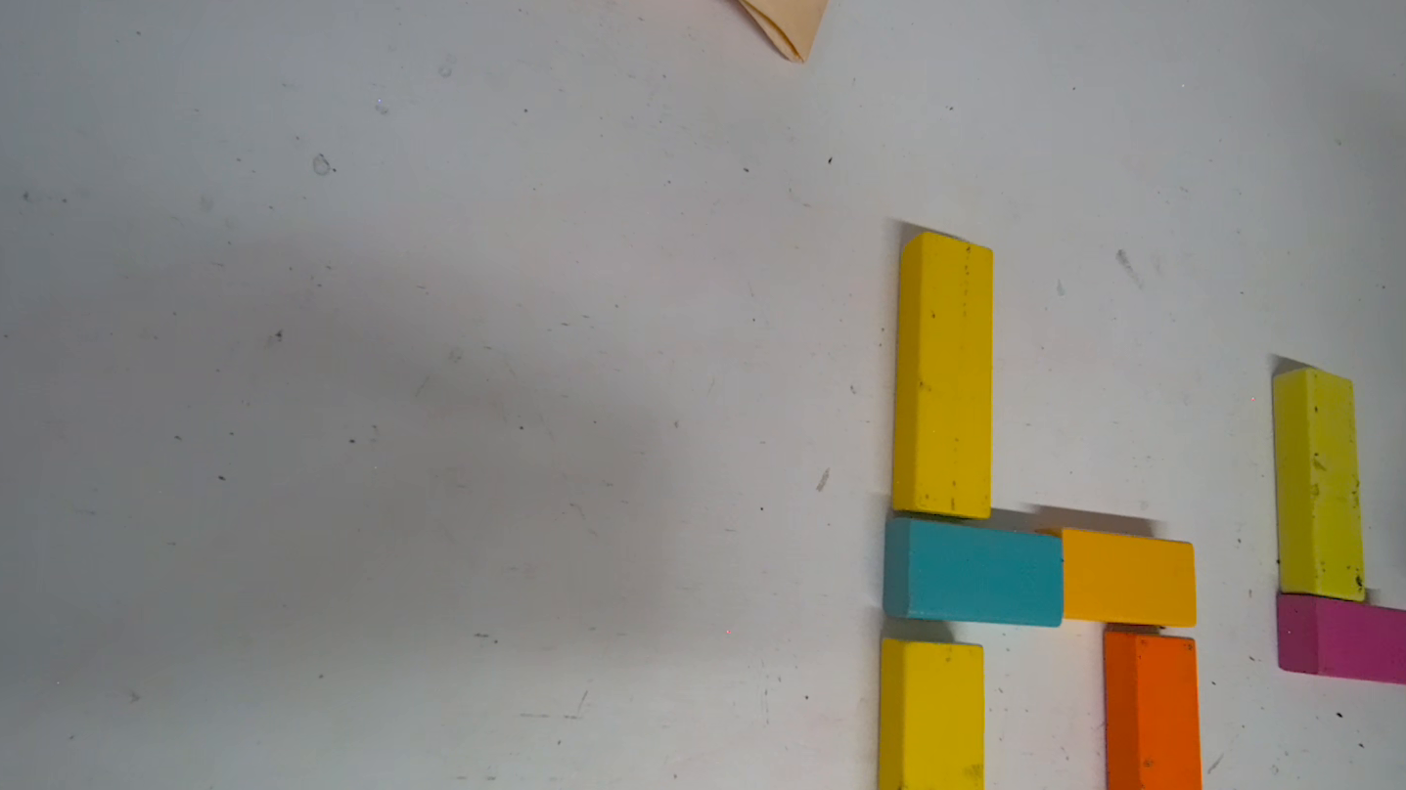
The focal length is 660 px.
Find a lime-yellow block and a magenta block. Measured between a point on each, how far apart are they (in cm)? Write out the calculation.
Lime-yellow block: pixel (1316, 423), depth ≈ 27.6 cm
Magenta block: pixel (1341, 639), depth ≈ 26.1 cm
Gap in the image plane ≈ 8.2 cm
Depth gap = 27.6 − 26.1 = 1.5 cm
Total distance = √(gap in the image plane² + depth gap²) = √(8.2² + 1.5²) = 8.3 cm
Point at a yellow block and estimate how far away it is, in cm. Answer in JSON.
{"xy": [930, 773], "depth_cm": 19.9}
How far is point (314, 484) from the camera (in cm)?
17.2
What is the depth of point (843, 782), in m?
0.206
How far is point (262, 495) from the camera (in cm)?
16.8
